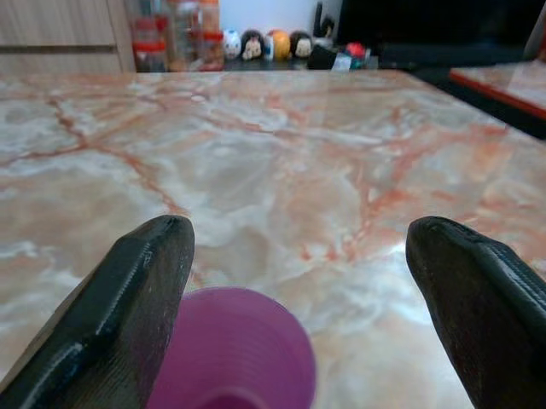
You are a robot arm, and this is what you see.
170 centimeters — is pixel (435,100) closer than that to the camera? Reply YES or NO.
YES
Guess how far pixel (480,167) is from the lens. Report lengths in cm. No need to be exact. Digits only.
46
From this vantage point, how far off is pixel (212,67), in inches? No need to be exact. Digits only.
49
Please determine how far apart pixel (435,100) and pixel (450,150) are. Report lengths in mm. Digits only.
232
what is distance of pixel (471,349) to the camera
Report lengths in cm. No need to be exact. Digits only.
7
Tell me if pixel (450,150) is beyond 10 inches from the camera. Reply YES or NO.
YES
